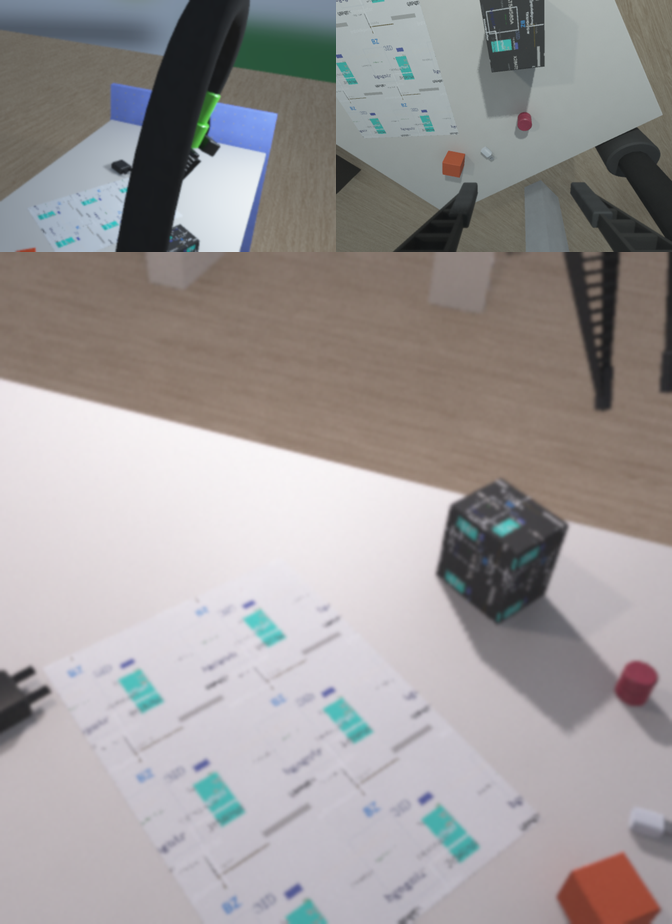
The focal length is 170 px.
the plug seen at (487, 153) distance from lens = 35.0 cm
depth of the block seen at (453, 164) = 34.0 cm
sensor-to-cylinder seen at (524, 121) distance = 28.6 cm
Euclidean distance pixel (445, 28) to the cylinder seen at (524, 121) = 17.9 cm
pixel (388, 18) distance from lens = 24.2 cm
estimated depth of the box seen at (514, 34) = 17.1 cm
